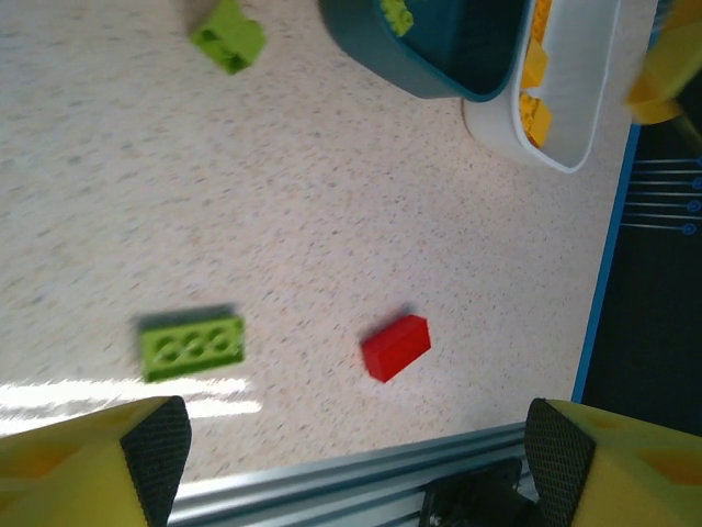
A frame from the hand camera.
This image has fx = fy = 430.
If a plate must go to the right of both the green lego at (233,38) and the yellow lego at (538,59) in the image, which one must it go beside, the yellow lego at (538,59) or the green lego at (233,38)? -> The yellow lego.
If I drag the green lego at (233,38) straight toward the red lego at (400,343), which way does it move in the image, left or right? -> Right.
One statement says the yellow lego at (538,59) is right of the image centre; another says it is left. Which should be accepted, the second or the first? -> The first.
